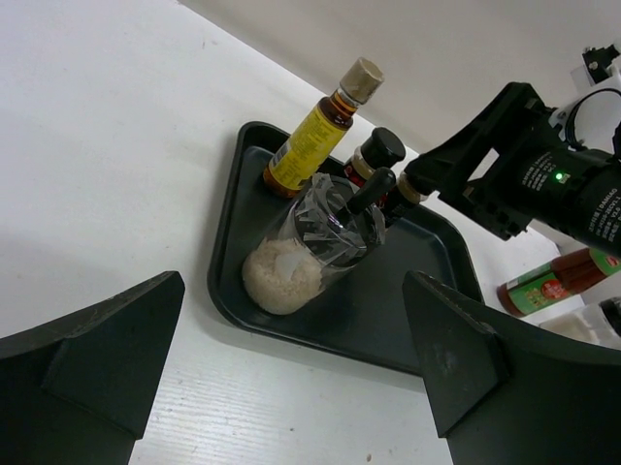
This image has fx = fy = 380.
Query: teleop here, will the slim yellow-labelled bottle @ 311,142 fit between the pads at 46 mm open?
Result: yes
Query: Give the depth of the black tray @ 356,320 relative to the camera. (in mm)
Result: 359
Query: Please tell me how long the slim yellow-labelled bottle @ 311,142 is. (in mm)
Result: 149
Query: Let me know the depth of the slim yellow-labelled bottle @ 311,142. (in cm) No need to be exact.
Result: 34
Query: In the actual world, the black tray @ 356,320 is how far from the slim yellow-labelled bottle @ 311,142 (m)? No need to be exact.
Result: 0.17
